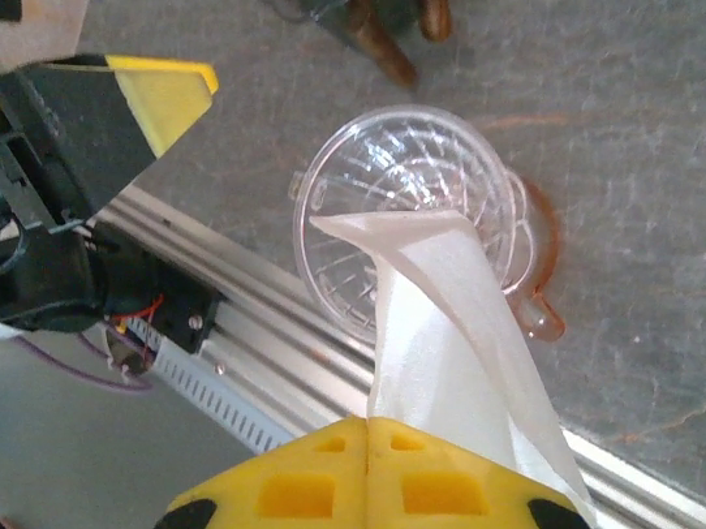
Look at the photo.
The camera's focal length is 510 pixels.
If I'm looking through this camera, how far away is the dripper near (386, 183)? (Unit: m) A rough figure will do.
approximately 0.24 m
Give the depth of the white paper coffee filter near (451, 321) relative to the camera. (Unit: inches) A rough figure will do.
approximately 6 in
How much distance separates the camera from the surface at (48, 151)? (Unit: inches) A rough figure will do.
approximately 8 in
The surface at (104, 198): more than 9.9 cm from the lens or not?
yes
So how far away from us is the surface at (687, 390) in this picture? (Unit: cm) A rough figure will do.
approximately 30 cm
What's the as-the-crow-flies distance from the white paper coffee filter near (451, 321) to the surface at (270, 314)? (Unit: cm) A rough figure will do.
approximately 34 cm
